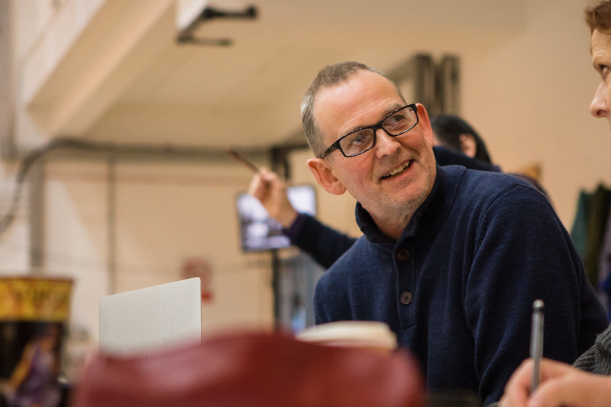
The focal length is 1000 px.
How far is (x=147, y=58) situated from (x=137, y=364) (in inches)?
224

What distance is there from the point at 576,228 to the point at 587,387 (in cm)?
382

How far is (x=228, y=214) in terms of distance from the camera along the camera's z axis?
29.0ft

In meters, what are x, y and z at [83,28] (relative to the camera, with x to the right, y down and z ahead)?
(-1.32, -1.04, 5.94)

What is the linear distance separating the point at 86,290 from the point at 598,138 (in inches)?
196

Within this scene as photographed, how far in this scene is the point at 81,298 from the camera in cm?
823

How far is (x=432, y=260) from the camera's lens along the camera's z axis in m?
1.79

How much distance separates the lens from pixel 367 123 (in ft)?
6.45

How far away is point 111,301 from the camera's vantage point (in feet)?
4.54

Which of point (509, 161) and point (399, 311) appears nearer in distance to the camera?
point (399, 311)

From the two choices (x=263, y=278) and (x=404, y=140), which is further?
(x=263, y=278)

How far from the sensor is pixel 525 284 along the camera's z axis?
1582 millimetres

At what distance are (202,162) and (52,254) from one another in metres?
1.51

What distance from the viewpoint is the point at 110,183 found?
8562 mm

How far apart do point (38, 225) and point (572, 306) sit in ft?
23.2

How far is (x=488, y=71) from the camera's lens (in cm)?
562

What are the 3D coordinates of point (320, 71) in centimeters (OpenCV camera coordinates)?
(3, -28, 210)

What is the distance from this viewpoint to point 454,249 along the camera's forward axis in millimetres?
1748

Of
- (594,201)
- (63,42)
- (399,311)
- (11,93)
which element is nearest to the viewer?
(399,311)

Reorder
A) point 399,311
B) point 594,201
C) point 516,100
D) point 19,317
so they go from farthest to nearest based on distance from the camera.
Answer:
point 516,100
point 594,201
point 399,311
point 19,317

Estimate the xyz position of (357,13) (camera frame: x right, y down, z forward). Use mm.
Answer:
(256, -941, 4932)

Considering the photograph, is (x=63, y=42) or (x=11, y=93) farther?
(x=11, y=93)

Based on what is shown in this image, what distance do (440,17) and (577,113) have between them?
85cm
